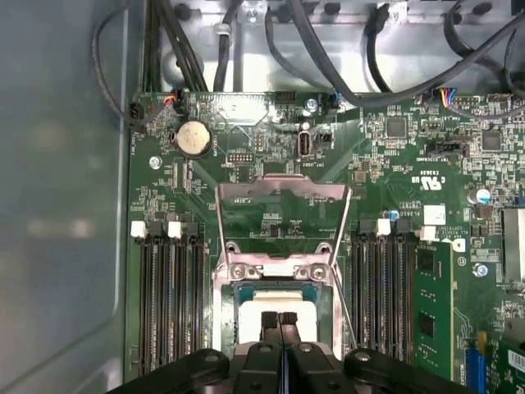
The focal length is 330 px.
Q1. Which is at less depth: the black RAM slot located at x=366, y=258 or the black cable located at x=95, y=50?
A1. The black cable is in front.

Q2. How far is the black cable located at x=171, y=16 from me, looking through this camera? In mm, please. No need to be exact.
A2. It's roughly 207 mm from the lens.

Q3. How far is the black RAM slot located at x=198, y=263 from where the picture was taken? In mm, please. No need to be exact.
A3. Close to 192 mm.

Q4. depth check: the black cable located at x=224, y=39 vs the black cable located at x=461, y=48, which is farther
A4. The black cable located at x=224, y=39, it's more distant.

